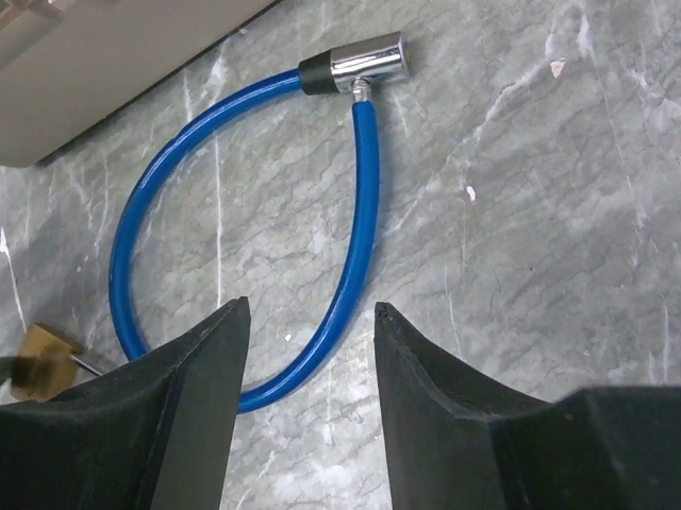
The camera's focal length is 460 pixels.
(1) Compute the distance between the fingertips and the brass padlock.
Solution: 0.273 metres
